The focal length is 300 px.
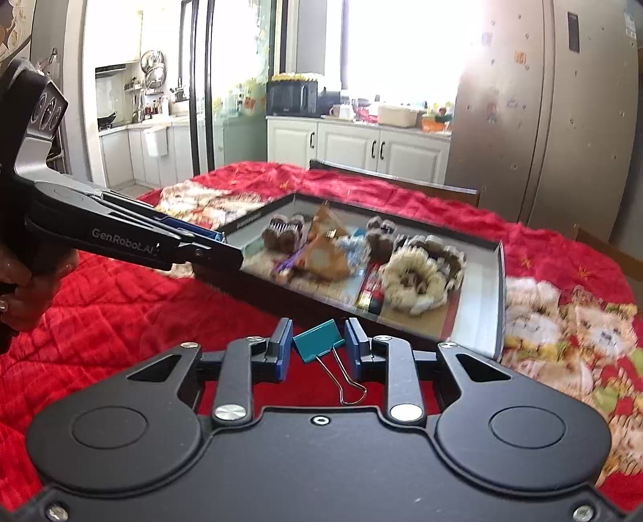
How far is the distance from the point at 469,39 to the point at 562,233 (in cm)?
95.3

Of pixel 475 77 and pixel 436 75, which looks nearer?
pixel 475 77

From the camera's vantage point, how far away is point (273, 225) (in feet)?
1.216

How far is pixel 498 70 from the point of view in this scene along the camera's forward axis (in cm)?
92.7

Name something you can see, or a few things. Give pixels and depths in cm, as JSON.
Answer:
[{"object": "teal binder clip", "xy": [318, 345], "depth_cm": 13.5}, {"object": "red bear-patterned cloth", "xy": [120, 321], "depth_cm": 24.8}]

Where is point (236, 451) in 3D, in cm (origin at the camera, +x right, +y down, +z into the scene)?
(-1.5, 3.6, 4.4)

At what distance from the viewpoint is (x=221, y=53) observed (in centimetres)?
170.6

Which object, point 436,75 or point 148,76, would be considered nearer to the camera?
point 436,75

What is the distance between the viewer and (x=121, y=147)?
291.1 cm

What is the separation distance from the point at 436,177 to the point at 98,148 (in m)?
1.855

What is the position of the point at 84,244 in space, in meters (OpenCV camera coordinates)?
(-0.107, -0.004, 0.106)

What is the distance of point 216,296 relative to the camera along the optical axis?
0.968 ft

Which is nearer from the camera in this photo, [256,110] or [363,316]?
[363,316]

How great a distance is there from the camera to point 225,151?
212.0 cm

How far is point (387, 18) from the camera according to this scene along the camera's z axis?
1.694 metres

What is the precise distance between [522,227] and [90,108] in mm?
1699

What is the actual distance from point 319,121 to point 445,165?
0.868 m

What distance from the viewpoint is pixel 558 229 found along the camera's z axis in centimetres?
103.7
